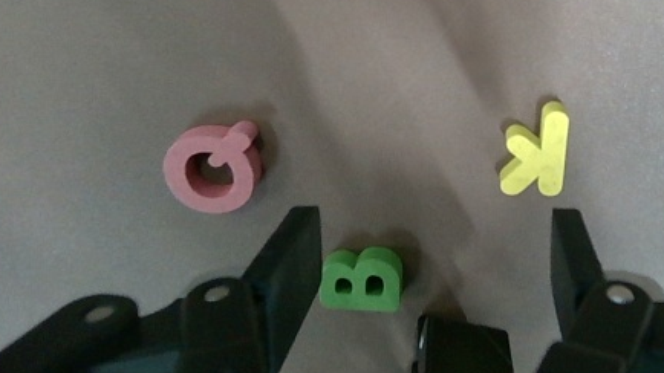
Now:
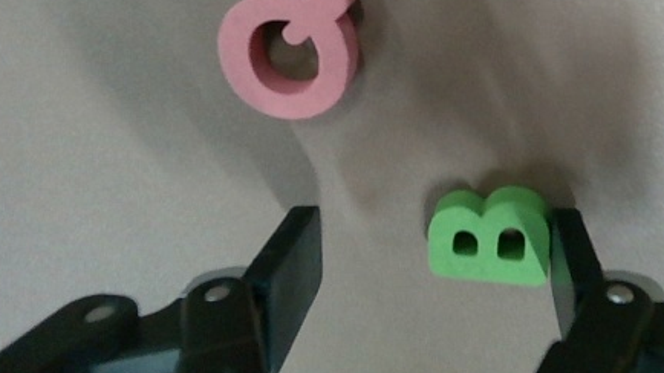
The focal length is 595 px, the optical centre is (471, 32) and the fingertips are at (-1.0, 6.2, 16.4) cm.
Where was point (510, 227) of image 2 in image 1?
[373, 274]
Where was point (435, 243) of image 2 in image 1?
[323, 286]
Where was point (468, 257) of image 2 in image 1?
[346, 294]
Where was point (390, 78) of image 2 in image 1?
[284, 181]
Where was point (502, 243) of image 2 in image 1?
[368, 285]
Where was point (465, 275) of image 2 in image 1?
[344, 307]
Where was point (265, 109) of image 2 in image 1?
[197, 207]
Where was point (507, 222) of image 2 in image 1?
[371, 271]
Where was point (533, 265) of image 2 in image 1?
[389, 298]
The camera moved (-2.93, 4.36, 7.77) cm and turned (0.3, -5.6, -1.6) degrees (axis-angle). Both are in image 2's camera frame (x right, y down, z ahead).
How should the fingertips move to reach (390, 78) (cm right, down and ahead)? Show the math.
Match in image 1: (284, 181)
Lens distortion: small
Without the rotation = (284, 181) rotated by (-0.3, 5.6, 1.6) degrees = (342, 176)
Shift in y = 176 - 78 = 98 px
Pixels from centre = 176 - 32 = 144 px
Depth = (focal length * move down - pixels from centre * move ahead) / shift = (595 * 4.36 - 144 * 7.77) / 98 = (2594.2 - 1118.88) / 98 = 1475.32 / 98 = 15.1 cm
Right of the camera = (x - centre x) * depth / focal length = (390 - 471) * 15.1 / 595 = -2.1 cm
Down from the camera = (y - centre y) * depth / focal length = (78 - 32) * 15.1 / 595 = 1.2 cm
From the fingertips = (right, down, depth) - fingertips = (-2.1, 1.2, 15.1) - (-1.0, 6.2, 16.4) = (-1.1, -5.0, -1.3) cm
Between the fingers? no
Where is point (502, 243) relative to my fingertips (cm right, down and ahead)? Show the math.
Match in image 1: (368, 285)
Lens distortion: small
Without the rotation = (368, 285) rotated by (-0.3, 5.6, 1.6) degrees = (420, 283)
Shift in x = 420 - 502 = -82 px
Pixels from centre = 420 - 471 = -51 px
Depth = (focal length * move right - pixels from centre * move ahead) / shift = (595 * (-2.93) - (-51) * 7.77) / (-82) = (-1743.35 - (-396.27)) / (-82) = -1347.08 / (-82) = 16.4 cm
Right of the camera = (x - centre x) * depth / focal length = (502 - 471) * 16.4 / 595 = 0.9 cm
Down from the camera = (y - centre y) * depth / focal length = (243 - 32) * 16.4 / 595 = 5.8 cm
From the fingertips = (right, down, depth) - fingertips = (0.9, 5.8, 16.4) - (-1.0, 6.2, 16.4) = (1.9, -0.4, 0.0) cm
Between the fingers? yes
